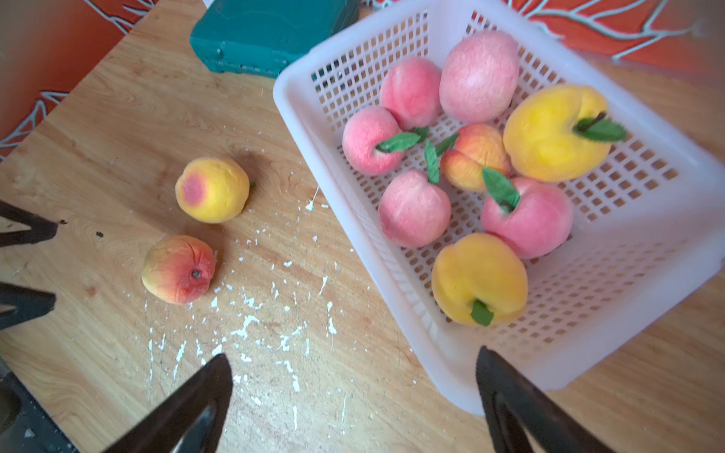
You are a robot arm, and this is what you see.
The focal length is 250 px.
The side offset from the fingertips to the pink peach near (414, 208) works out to 5.5 cm right.
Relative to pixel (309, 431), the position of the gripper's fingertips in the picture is higher.
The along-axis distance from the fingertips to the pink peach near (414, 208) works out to 16.2 cm.
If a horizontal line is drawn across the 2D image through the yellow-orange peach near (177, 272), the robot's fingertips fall below it.
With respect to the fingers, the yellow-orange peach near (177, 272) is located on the left.
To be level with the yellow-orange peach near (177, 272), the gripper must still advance 15.4 cm.
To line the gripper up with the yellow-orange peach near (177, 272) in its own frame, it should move 19.0 cm left and 7.8 cm down.
